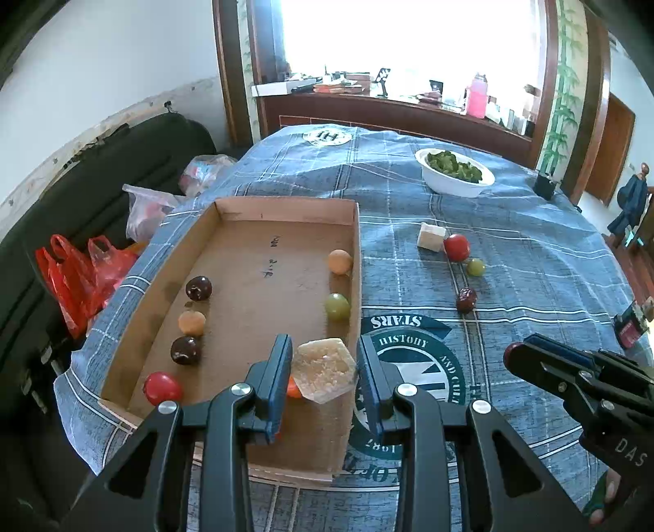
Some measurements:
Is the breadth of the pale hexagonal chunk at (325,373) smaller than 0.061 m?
yes
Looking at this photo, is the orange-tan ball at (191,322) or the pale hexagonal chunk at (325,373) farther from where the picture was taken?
orange-tan ball
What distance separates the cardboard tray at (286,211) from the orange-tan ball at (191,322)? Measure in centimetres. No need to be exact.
19
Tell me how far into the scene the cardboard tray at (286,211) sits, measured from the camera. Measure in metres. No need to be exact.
0.32
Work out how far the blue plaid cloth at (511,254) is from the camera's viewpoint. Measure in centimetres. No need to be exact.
29
